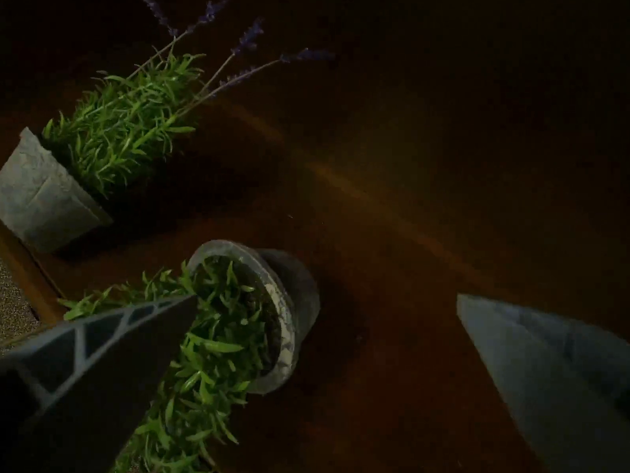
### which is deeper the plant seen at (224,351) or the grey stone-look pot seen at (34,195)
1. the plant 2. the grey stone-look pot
2

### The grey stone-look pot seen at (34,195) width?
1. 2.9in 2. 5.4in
1

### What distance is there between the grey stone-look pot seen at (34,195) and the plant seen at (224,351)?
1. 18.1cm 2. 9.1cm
1

